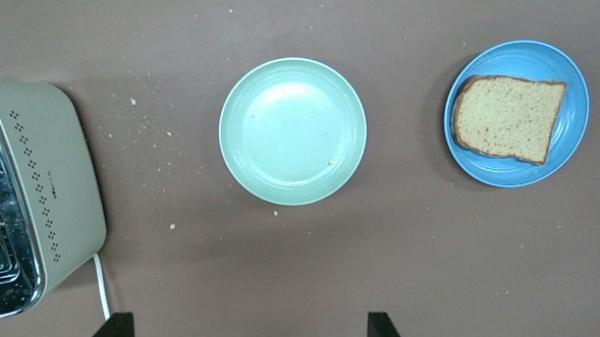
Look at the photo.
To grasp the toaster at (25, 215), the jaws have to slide left.
